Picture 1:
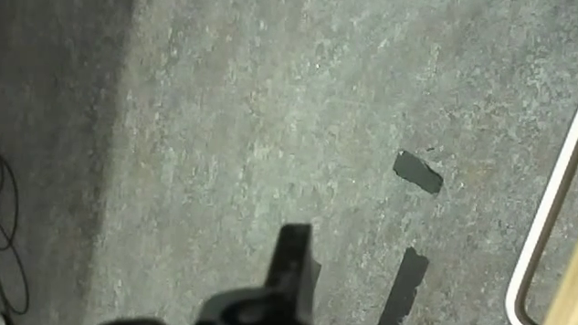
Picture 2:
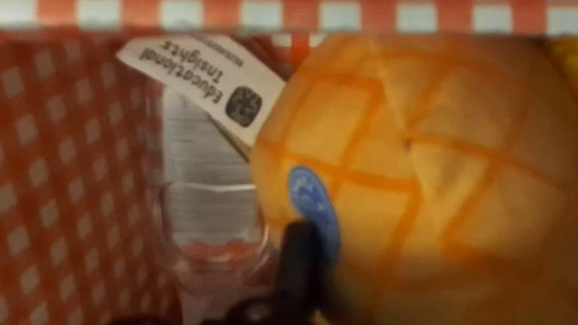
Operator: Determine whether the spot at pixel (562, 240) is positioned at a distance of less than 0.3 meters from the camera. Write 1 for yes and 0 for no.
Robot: 1
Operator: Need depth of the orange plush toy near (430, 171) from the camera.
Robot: The orange plush toy near (430, 171) sits about 0.13 meters away.
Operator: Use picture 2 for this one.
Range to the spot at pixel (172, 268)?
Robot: 0.23 meters.
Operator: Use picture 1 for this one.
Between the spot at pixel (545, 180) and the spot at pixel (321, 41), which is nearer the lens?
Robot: The spot at pixel (545, 180) is nearer the lens.
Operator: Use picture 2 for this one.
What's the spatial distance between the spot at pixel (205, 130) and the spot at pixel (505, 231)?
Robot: roughly 0.10 meters
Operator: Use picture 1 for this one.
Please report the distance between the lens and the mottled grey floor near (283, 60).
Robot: Approximately 1.28 meters.
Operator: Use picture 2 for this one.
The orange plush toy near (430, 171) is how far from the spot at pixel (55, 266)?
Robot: That's roughly 0.10 meters.
